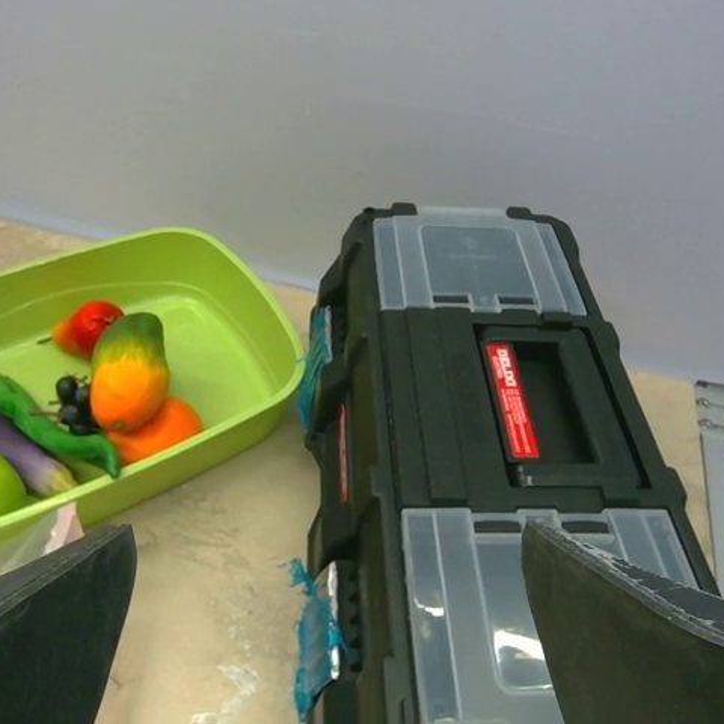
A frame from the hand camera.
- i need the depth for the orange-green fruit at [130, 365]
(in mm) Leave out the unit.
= 518
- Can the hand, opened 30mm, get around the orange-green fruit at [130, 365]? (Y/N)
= N
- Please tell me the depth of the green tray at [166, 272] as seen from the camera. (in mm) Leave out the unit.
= 706
